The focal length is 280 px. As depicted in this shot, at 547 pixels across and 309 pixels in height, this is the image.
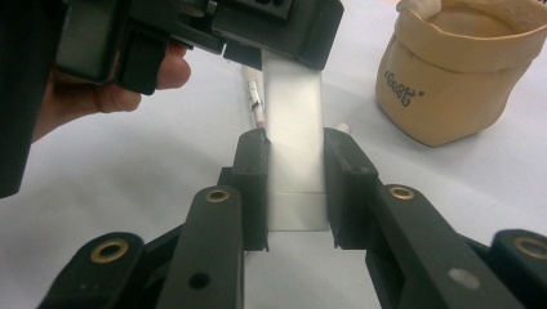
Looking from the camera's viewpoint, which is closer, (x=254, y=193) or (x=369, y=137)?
(x=254, y=193)

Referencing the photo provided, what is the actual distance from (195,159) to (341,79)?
148 mm

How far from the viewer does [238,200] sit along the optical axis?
70mm

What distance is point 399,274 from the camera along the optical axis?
0.215 ft

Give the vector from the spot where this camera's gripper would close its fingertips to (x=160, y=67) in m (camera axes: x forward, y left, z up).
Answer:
(0.015, 0.060, 0.046)

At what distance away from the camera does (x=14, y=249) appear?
169mm

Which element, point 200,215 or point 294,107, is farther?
point 294,107

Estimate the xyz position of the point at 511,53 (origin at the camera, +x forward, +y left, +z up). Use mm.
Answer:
(138, -118, 50)

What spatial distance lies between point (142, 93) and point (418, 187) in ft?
0.531

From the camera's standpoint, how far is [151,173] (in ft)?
0.658

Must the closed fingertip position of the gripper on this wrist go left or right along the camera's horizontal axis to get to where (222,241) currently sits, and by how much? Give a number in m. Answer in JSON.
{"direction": "left", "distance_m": 0.019}

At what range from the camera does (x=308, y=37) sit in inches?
3.62

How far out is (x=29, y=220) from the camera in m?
0.182

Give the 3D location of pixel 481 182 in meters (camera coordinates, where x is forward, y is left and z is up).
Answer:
(0.169, -0.127, -0.017)

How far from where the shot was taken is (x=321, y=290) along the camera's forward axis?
0.448 feet

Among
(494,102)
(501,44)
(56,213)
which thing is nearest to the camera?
(501,44)

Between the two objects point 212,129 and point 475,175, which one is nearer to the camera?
point 475,175

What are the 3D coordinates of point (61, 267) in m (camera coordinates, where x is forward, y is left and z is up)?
(0.158, 0.120, -0.064)

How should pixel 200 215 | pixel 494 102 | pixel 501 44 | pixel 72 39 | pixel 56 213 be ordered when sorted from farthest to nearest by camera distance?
pixel 56 213, pixel 494 102, pixel 501 44, pixel 72 39, pixel 200 215

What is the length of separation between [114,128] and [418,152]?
0.241 metres

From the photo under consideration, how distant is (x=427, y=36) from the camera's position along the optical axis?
0.151m

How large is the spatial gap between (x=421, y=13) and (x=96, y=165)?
0.242 meters

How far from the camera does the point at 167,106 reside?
0.837ft

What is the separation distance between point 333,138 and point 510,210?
132mm

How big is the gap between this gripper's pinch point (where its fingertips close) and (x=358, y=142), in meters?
0.104

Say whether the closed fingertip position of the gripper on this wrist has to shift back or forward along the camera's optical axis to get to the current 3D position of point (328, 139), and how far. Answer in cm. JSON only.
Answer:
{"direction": "back", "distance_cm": 1.9}

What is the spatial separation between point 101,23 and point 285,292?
0.136m
